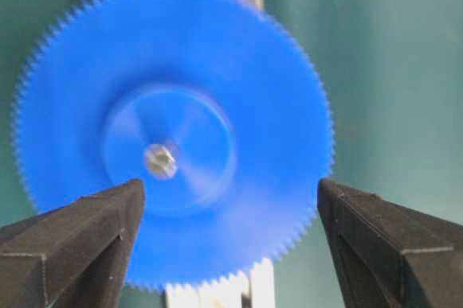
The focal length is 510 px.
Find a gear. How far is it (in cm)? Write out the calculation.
Position in the image: (240, 130)
Edge pixels: (53, 34), (305, 232)
Size in the image = √((305 - 53)² + (232 - 34)²) = 320 px
True size ≈ 15.5 cm
Distance = focal length × true size / size in the image = 510 × 15.5 / 320 = 24.7 cm
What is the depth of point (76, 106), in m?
0.244
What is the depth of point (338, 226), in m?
0.138
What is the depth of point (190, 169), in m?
0.240
